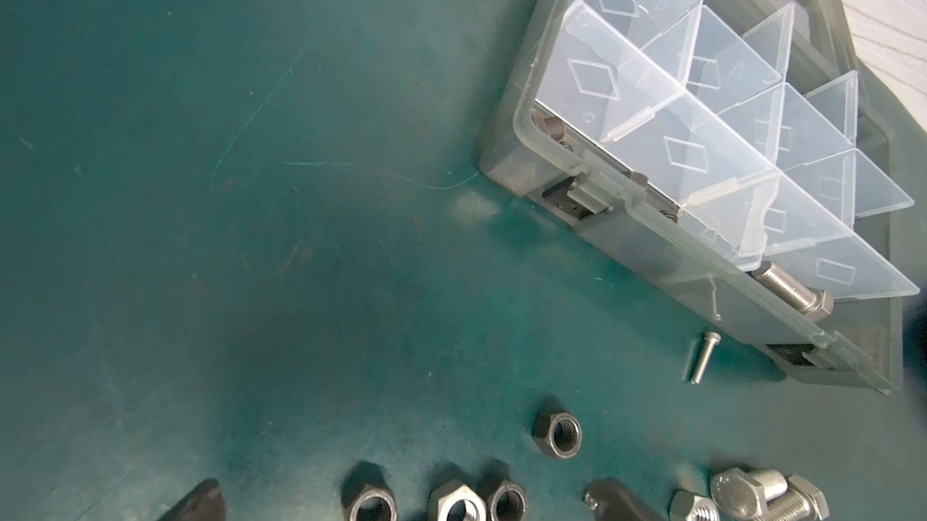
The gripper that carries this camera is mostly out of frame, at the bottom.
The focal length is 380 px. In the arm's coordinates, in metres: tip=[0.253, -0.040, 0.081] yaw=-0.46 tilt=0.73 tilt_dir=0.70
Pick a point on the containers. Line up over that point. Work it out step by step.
Containers: pixel (721, 134)
Going straight down, the gripper lands at: (343, 453)
Gap right in the image ≈ 0.188 m
Gap up in the image ≈ 0.148 m
Image right, in the arm's axes = (cos(yaw), sin(yaw)) = (cos(-0.46), sin(-0.46)) = (0.896, -0.444)
Image up, in the arm's axes = (-sin(yaw), cos(yaw)) = (0.444, 0.896)
Move = gap right × image right + gap up × image up = 0.188 × (0.896, -0.444) + 0.148 × (0.444, 0.896) = (0.234, 0.049) m
Target = tip + move = (0.253, -0.040) + (0.234, 0.049) = (0.487, 0.009) m
Distance to move = √(0.234² + 0.049²) = 0.239 m
Lined up before the move (within 0.02 m)? 0.239 ≥ 0.02, so no
